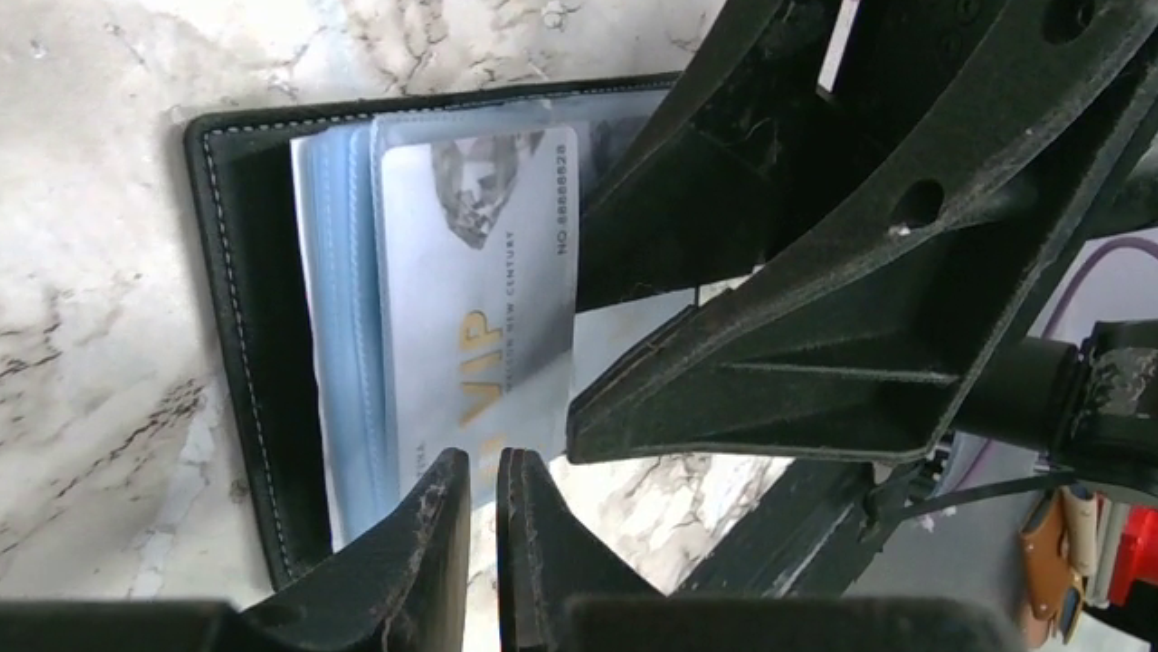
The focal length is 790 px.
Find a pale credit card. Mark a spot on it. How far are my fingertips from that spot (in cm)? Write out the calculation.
Where the fingertips would meet: at (490, 465), depth ≈ 14.9 cm
Pale credit card: at (480, 194), depth ≈ 16.0 cm
Forward = object depth − fingertip depth = 16.0 − 14.9 = 1.1 cm
Right of the fingertips ≈ -0.3 cm
Down from the fingertips ≈ -5.4 cm
Distance = √(forward² + right² + down²) = √(1.1² + (-0.3)² + (-5.4)²) = 5.5 cm
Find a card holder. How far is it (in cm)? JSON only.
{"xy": [236, 140], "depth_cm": 14.4}
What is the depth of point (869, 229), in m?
0.138
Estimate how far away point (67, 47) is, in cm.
12.6
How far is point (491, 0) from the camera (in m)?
0.182
